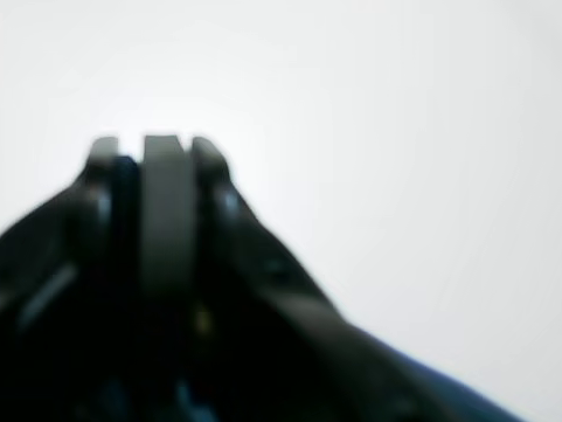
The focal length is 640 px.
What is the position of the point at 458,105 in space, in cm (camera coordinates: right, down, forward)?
(7.6, -4.7, 30.6)

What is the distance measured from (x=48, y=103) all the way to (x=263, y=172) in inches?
3.53

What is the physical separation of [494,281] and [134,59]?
0.169m

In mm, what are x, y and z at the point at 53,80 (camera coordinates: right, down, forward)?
(-91, -53, 243)

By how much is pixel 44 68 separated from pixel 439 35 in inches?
7.28

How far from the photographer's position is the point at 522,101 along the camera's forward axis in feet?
1.054

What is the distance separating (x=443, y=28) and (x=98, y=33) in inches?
6.45

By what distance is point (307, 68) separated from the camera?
288 millimetres

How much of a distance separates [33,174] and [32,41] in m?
0.062

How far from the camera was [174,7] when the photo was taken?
27.8cm

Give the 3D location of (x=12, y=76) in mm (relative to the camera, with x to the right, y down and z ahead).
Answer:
(-107, -54, 238)

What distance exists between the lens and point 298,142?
0.269 metres

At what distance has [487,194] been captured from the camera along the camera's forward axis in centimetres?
29.0

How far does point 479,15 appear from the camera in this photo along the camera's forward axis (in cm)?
33.6

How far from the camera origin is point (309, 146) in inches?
10.62

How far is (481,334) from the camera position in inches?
10.17

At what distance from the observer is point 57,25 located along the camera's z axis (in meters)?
0.255

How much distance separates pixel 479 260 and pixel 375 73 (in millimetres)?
92
